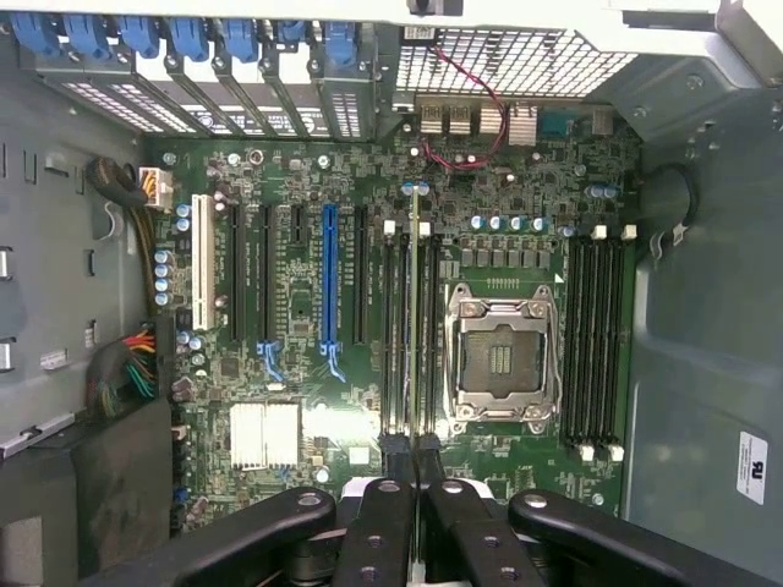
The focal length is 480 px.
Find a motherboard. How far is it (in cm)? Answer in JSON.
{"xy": [357, 292], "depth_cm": 32.2}
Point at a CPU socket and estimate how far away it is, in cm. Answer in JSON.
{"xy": [502, 376], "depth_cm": 32.8}
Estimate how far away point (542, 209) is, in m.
0.32
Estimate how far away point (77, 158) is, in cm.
24.5
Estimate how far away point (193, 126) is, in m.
0.29
